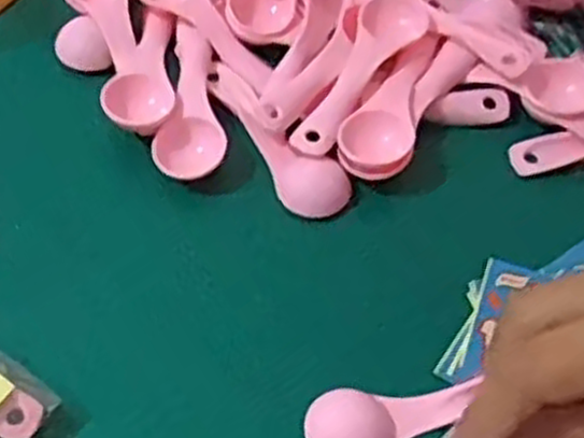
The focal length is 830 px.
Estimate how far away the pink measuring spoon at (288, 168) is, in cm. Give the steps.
Opposite edges: (208, 85), (346, 207)
Physical size parallel to the image plane ~ 9.4 cm
Apparent size = sqrt((346 - 208)**2 + (207 - 85)**2) = 184 px
Distance = focal length * physical size / apparent size = 830 * 9.4 / 184 = 42.4 cm
